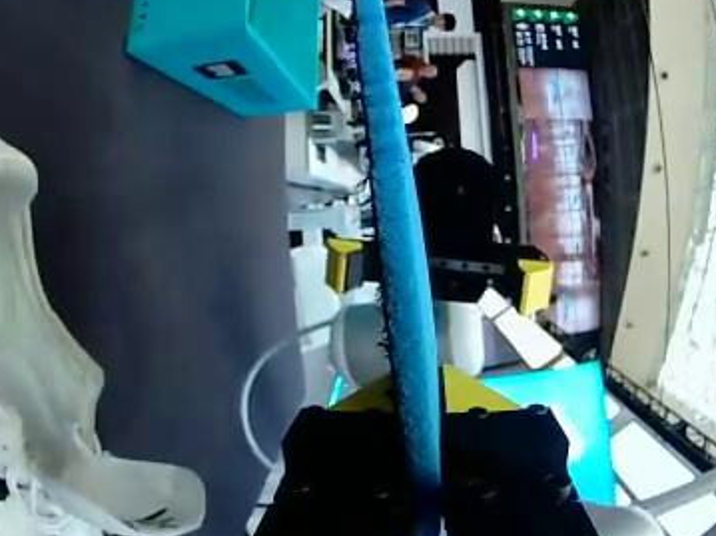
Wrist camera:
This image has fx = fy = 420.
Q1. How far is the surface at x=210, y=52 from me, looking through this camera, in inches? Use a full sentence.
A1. The z-distance from the camera to the surface at x=210, y=52 is 14.7in.

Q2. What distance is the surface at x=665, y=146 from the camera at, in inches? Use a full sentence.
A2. Relative to the camera, the surface at x=665, y=146 sits at a depth of 174.2in.

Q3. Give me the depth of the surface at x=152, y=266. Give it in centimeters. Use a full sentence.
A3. From the lens, the surface at x=152, y=266 is about 43.0cm away.

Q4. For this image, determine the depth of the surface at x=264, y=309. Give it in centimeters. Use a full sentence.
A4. The depth of the surface at x=264, y=309 is 80.9cm.

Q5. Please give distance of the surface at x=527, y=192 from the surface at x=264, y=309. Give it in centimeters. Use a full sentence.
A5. Measured point to point, the surface at x=527, y=192 and the surface at x=264, y=309 are 672.3cm apart.

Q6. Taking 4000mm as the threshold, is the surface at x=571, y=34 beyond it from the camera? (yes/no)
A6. Yes

